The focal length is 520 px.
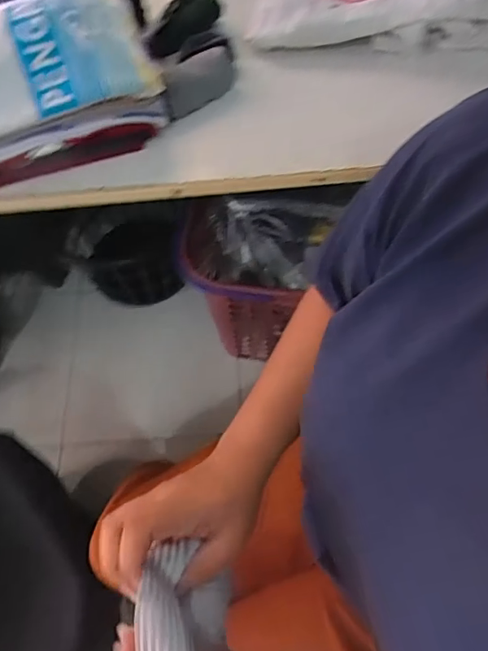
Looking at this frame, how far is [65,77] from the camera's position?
51.0 cm

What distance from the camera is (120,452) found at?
1152 mm

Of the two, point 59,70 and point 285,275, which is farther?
point 285,275

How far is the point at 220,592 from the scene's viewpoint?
1.243 feet

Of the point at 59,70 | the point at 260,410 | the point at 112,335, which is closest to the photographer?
the point at 260,410

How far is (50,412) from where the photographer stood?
126.0 centimetres

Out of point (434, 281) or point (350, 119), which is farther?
point (350, 119)

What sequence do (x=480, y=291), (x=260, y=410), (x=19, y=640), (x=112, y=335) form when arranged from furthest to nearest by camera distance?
1. (x=112, y=335)
2. (x=19, y=640)
3. (x=260, y=410)
4. (x=480, y=291)

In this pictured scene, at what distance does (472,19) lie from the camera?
604 millimetres

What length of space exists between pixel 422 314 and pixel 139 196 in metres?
0.386

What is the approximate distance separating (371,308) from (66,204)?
0.407m

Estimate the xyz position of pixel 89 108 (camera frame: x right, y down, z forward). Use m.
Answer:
(-0.164, -0.231, 0.525)

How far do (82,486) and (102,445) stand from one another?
0.408ft

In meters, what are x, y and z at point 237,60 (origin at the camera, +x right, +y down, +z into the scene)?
(-0.008, -0.343, 0.644)

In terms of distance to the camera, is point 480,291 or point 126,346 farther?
point 126,346

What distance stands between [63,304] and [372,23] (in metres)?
0.950

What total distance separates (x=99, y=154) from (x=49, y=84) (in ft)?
0.301

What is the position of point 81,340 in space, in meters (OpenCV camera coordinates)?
(-0.402, 0.037, 1.262)

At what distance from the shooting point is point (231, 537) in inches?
14.95

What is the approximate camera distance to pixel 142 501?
0.376 metres

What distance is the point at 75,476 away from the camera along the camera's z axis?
3.741 feet

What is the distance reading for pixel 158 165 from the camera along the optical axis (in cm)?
60.6

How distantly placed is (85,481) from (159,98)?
2.534 feet
